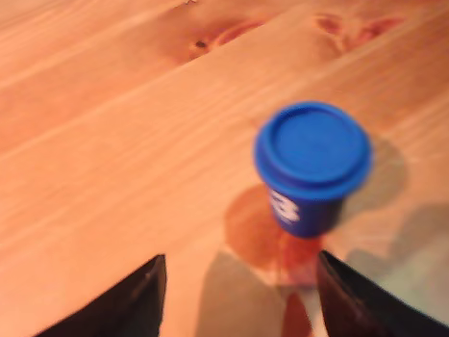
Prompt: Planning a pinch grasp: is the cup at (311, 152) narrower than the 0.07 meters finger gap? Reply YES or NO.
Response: YES

